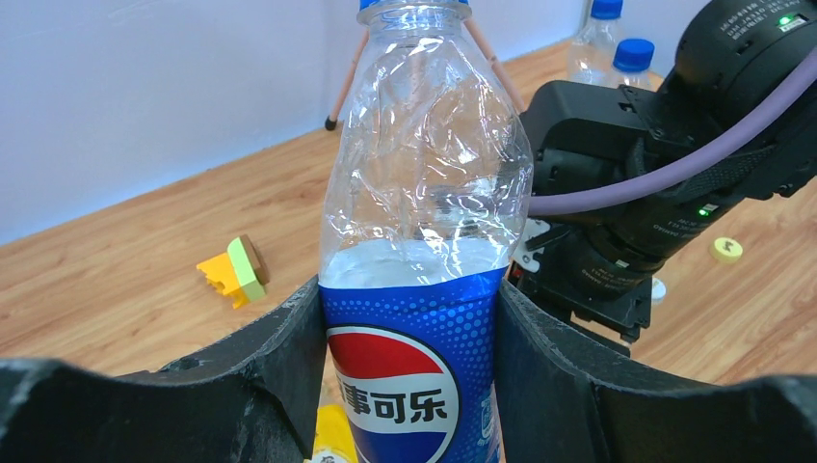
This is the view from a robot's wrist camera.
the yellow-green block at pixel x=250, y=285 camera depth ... 47.2 cm.
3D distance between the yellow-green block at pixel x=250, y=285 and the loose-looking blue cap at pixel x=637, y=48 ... 44.9 cm.
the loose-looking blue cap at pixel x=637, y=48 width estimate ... 2.9 cm.
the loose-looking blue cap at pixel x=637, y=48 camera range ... 34.9 cm.
